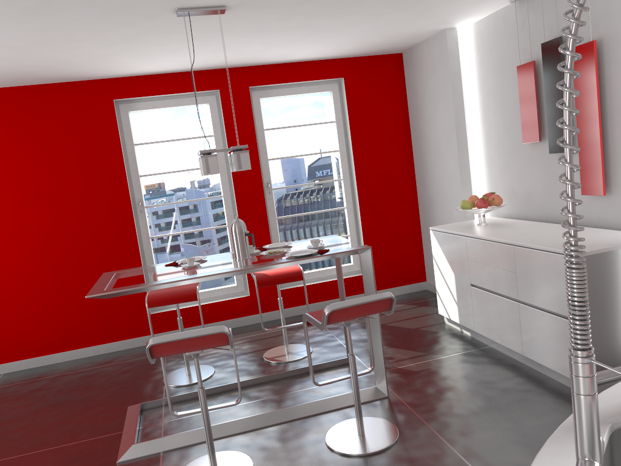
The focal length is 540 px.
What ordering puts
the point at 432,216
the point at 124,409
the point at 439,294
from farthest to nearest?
the point at 432,216, the point at 439,294, the point at 124,409

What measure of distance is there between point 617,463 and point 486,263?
2732 mm

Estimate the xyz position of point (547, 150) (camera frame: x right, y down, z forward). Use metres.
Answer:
(1.81, -0.63, 4.10)

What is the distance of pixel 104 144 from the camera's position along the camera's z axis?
510cm

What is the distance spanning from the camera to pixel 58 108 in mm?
4974

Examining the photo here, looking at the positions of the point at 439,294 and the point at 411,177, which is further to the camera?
the point at 411,177

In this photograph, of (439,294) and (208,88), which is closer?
(439,294)

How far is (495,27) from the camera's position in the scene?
4.47 m

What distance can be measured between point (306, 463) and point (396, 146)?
380 cm

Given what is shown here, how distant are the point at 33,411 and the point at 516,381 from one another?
11.4ft

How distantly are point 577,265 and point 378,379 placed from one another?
2.81 m

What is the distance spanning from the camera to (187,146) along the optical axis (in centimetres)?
541

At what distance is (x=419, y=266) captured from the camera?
19.8 ft

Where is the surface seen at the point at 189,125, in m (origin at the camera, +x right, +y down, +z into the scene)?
(-1.21, -1.07, 5.39)

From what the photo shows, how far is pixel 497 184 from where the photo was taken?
4.80m

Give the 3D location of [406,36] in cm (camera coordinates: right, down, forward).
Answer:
(89, -181, 496)

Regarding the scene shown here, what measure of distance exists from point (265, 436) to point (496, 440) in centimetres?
131

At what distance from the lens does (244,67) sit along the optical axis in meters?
5.35

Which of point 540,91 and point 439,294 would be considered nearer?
point 540,91

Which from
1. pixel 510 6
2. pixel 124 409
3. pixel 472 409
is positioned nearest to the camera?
pixel 472 409

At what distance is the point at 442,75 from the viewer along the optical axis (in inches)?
198

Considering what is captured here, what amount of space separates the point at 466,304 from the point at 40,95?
419 centimetres

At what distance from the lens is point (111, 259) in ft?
17.1
